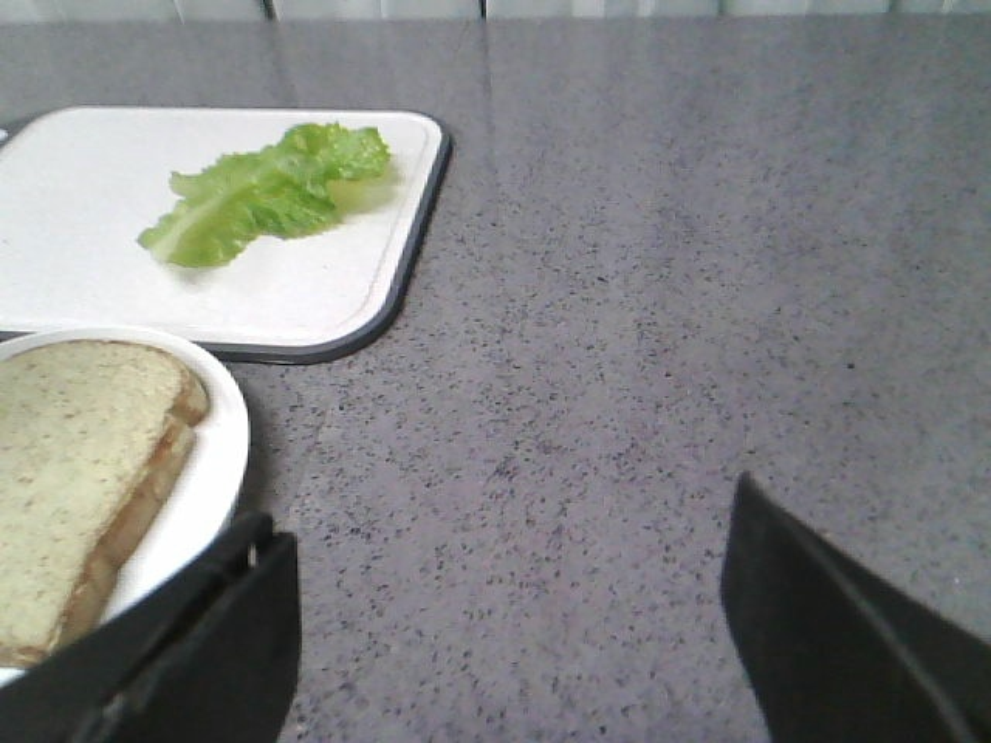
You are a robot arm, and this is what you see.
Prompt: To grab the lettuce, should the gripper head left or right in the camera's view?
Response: left

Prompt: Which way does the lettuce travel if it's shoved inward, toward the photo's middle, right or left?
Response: right

